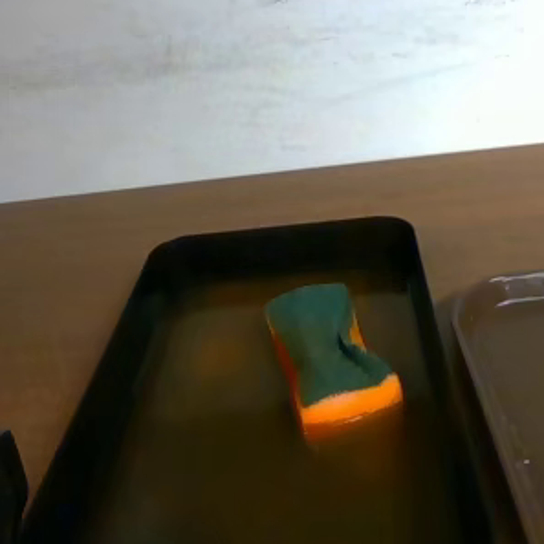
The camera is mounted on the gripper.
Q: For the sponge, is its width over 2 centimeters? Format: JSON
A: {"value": true}
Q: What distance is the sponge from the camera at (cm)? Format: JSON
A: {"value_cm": 30.6}
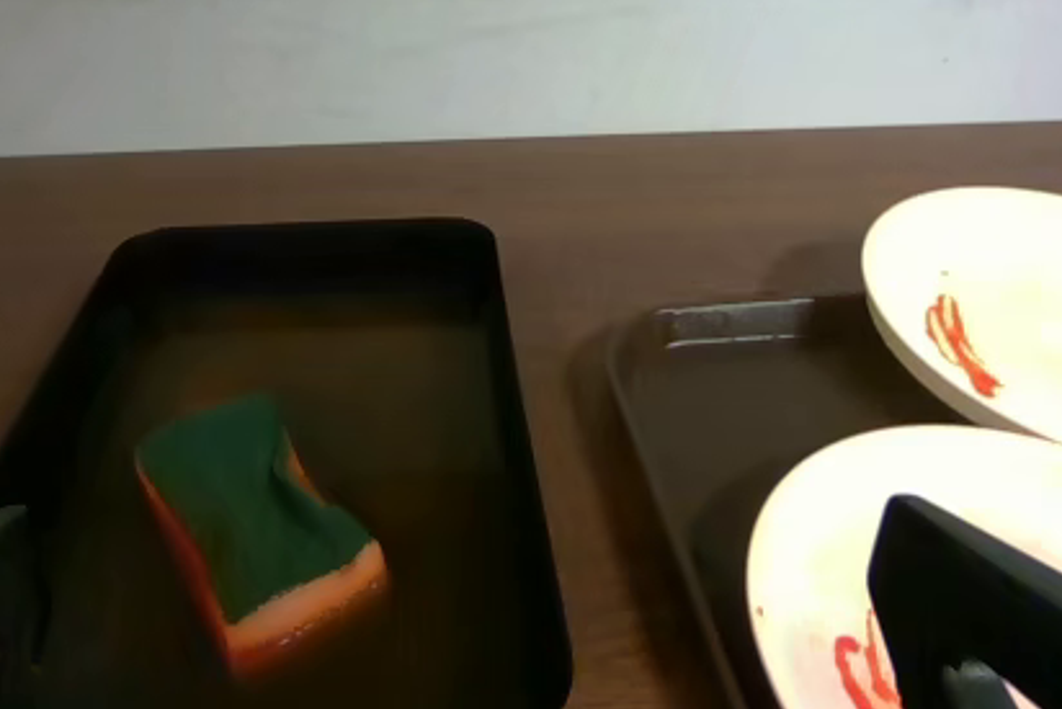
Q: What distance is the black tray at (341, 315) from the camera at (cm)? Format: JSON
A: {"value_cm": 42.5}
